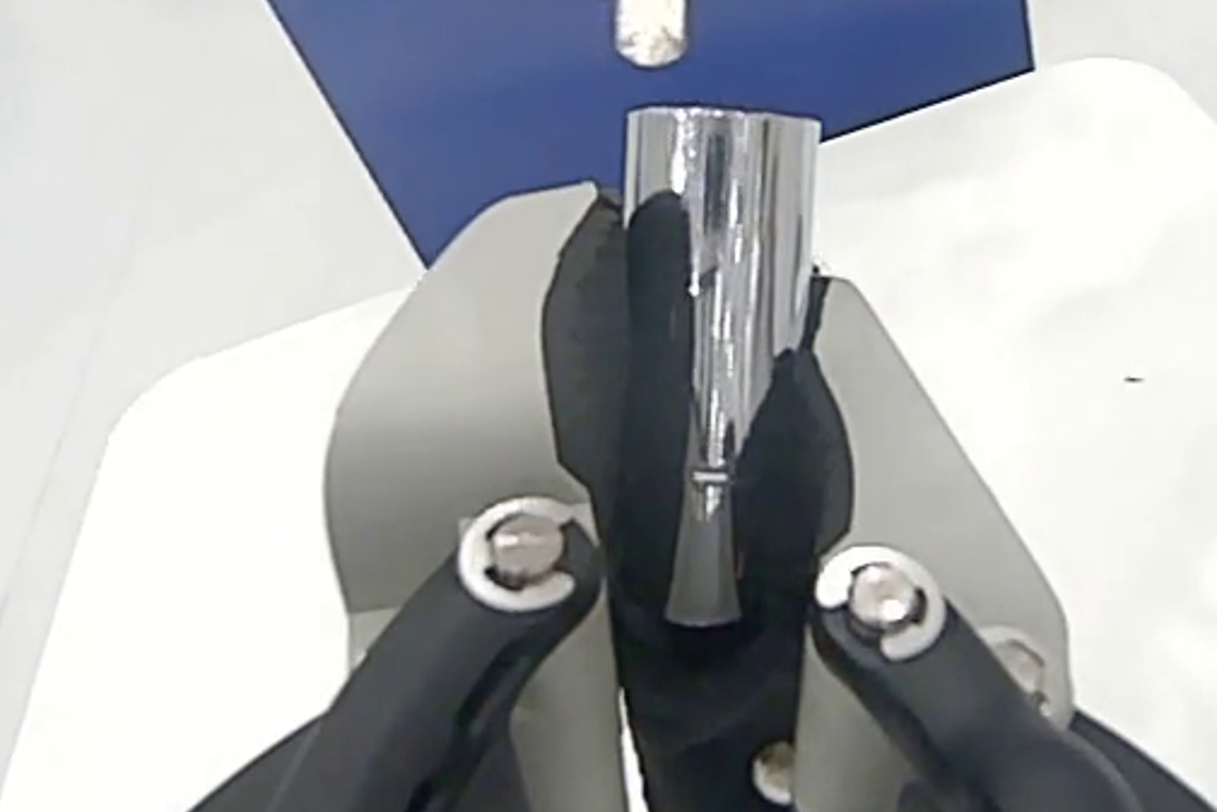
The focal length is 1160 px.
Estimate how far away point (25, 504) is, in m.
1.581
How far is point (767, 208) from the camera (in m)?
0.117
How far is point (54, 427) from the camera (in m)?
1.691
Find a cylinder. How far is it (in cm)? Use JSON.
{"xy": [736, 172], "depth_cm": 11.7}
